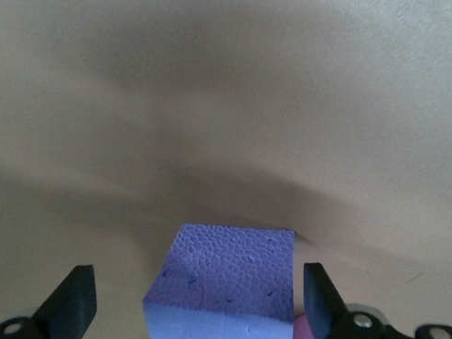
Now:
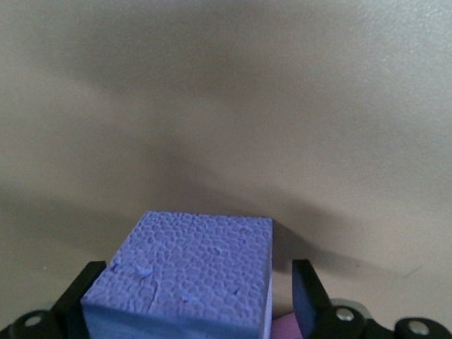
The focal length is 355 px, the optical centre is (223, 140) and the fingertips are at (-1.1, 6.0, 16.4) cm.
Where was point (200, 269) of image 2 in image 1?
[238, 275]
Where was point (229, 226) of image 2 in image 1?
[257, 238]
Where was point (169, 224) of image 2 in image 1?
[205, 236]
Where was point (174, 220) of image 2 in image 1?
[209, 232]
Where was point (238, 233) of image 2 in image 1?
[266, 243]
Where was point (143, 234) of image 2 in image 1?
[184, 244]
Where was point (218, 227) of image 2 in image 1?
[248, 238]
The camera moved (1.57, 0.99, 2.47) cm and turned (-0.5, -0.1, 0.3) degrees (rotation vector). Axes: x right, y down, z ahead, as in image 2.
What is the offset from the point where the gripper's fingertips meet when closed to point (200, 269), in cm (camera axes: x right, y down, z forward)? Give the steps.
Match in image 1: (238, 275)
Lens distortion: small
With the camera's turn undone = (238, 275) rotated by (0.5, 0.1, -0.3) degrees = (239, 271)
Parallax in x = 239 - 200 = 39 px
Pixels from centre = 239 - 223 = 16 px
Depth = (focal length · move right - pixels from centre · move ahead) / parallax = (355 · 1.57 - 16 · 2.47) / 39 = (557.35 - 39.52) / 39 = 517.83 / 39 = 13.3 cm
Right of the camera = (x - centre x) · depth / focal length = (200 - 223) · 13.3 / 355 = -0.9 cm
Down from the camera = (y - centre y) · depth / focal length = (269 - 140) · 13.3 / 355 = 4.8 cm
From the fingertips = (right, down, depth) - fingertips = (-0.9, 4.8, 13.3) - (-1.1, 6.0, 16.4) = (0.2, -1.2, -3.1) cm
Between the fingers? maybe
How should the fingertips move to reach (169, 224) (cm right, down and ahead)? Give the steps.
Match in image 1: (205, 236)
Lens distortion: small
With the camera's turn undone = (205, 236) rotated by (0.5, 0.1, -0.3) degrees = (206, 233)
Parallax in x = 206 - 169 = 37 px
Pixels from centre = 206 - 223 = -17 px
Depth = (focal length · move right - pixels from centre · move ahead) / parallax = (355 · 1.57 - (-17) · 2.47) / 37 = (557.35 - (-41.99)) / 37 = 599.34 / 37 = 16.2 cm
Right of the camera = (x - centre x) · depth / focal length = (169 - 223) · 16.2 / 355 = -2.5 cm
Down from the camera = (y - centre y) · depth / focal length = (224 - 140) · 16.2 / 355 = 3.8 cm
From the fingertips = (right, down, depth) - fingertips = (-2.5, 3.8, 16.2) - (-1.1, 6.0, 16.4) = (-1.4, -2.2, -0.2) cm
Between the fingers? no
